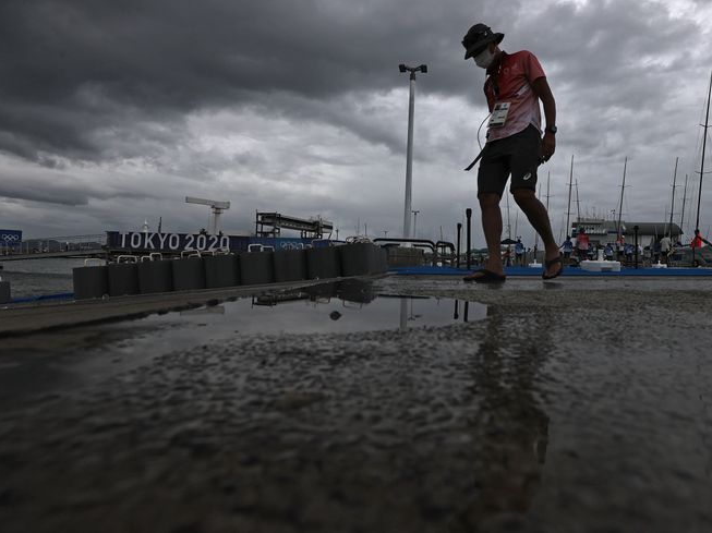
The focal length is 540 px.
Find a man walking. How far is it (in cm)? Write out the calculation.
Pixel: (511, 145)
Edges: (501, 34), (505, 278)
Apparent size = √((505 - 501)² + (278 - 34)²) = 244 px
True size ≈ 174.5 cm
Depth = focal length × true size / apparent size = 540 × 174.5 / 244 = 386.2 cm
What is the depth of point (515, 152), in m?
3.83
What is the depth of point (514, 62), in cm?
390.4
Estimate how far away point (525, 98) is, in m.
3.86
